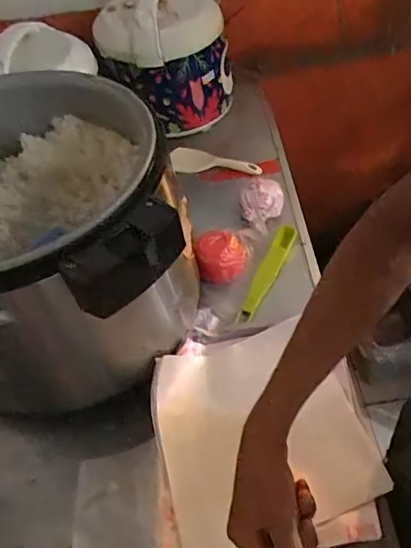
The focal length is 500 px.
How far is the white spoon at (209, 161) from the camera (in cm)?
100.6
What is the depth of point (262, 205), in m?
0.87
